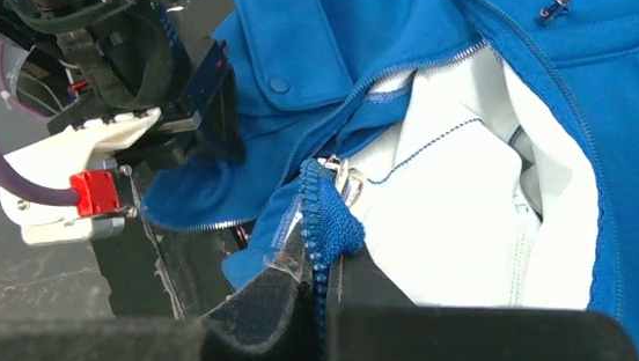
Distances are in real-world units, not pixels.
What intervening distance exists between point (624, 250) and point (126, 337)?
0.303 m

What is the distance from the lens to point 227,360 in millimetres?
41

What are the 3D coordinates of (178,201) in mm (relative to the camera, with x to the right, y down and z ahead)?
(-102, 16, 377)

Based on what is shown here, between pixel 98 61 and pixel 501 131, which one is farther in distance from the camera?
pixel 501 131

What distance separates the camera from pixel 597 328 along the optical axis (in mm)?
33

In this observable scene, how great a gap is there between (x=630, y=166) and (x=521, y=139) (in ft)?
0.208

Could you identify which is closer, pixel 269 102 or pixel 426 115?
pixel 426 115

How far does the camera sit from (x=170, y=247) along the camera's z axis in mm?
418

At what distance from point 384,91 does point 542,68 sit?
9.7 centimetres

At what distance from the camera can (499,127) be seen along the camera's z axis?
1.031ft

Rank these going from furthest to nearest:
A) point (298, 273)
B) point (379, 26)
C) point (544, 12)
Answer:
point (379, 26) > point (544, 12) > point (298, 273)

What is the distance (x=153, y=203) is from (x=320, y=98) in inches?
5.48

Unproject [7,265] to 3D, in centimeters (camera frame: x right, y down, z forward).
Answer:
(-27.9, 7.6, 46.9)

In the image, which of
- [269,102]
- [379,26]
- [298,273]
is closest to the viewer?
[298,273]

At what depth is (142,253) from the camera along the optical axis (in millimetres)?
422

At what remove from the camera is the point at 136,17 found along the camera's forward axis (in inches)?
9.67

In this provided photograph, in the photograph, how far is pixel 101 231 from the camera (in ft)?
0.773

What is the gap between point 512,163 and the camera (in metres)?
0.290

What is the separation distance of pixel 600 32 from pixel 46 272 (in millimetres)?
470

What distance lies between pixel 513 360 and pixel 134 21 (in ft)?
0.839

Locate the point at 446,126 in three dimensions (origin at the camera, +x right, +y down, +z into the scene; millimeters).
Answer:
(81, -34, 314)

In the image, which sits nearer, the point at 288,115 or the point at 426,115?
the point at 426,115

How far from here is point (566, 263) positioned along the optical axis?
0.234 metres
